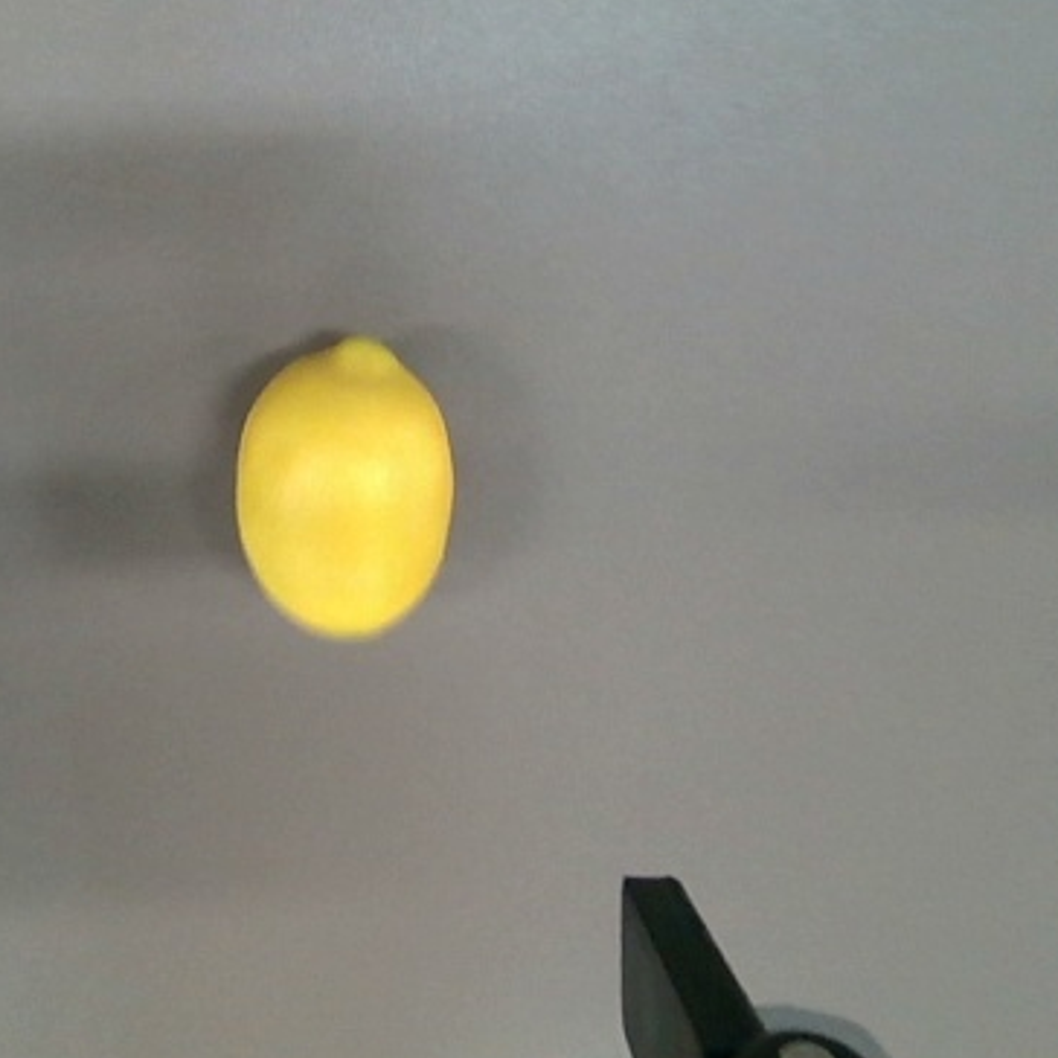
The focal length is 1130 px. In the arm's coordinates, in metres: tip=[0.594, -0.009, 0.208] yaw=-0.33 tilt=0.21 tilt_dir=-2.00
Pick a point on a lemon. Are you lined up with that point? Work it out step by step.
Lemon: at (347, 463)
Where the gripper would land: (331, 523)
Offset right in the image ≈ 0.005 m
Offset up in the image ≈ 0.017 m
Image right, in the arm's axes = (cos(yaw), sin(yaw)) = (cos(-0.33), sin(-0.33)) = (0.946, -0.324)
Image up, in the arm's axes = (-sin(yaw), cos(yaw)) = (0.324, 0.946)
Move = offset right × image right + offset up × image up = 0.005 × (0.946, -0.324) + 0.017 × (0.324, 0.946) = (0.010, 0.014) m
New position = tip + move = (0.594, -0.009) + (0.010, 0.014) = (0.604, 0.005) m
Length of the move = √(0.010² + 0.014²) = 0.017 m
Lined up (within 0.02 m)? 0.017 < 0.02, so yes
